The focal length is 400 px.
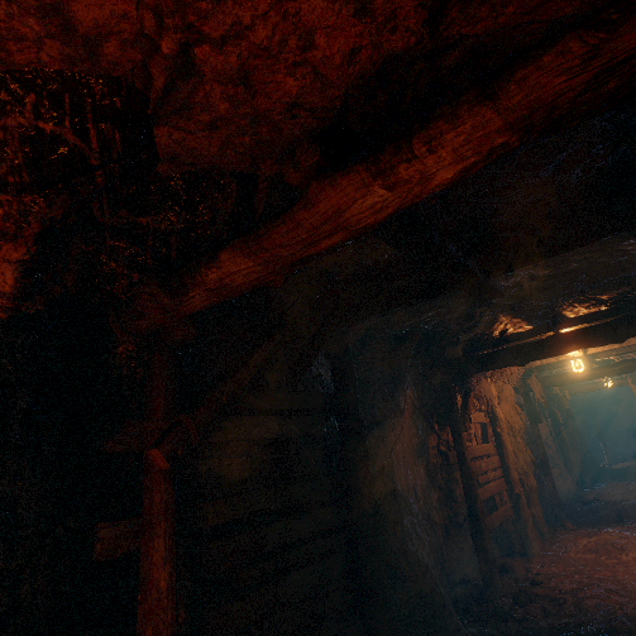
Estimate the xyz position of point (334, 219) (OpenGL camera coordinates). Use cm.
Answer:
(9, 52, -208)

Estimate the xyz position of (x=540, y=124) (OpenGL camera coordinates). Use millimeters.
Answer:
(875, 761, -1498)

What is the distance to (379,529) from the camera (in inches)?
227

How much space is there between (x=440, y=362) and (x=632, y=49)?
704 cm

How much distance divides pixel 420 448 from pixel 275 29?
6.97 meters

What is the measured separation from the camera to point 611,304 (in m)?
6.87

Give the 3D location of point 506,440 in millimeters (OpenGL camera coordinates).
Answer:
(4536, -2912, -9626)

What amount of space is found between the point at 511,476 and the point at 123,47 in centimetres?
1047

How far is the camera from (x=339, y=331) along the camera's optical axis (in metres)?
5.53

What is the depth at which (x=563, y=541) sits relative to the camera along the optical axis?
934 cm

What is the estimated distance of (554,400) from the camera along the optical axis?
15.5 m

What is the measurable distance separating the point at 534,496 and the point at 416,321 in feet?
21.6

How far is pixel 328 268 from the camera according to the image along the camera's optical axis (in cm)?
452

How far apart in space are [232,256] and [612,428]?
3342 centimetres

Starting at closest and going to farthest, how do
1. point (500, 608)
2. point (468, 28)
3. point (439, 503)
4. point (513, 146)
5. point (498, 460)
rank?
point (513, 146) → point (468, 28) → point (500, 608) → point (439, 503) → point (498, 460)

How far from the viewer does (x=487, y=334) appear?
313 inches

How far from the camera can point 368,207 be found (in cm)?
199

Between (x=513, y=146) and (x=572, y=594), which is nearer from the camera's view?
(x=513, y=146)

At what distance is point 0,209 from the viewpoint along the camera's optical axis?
2.43 metres

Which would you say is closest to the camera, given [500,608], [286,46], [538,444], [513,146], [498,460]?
[513,146]

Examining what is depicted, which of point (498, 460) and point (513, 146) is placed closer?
point (513, 146)

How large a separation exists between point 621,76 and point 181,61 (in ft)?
6.50

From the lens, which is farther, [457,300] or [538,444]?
[538,444]
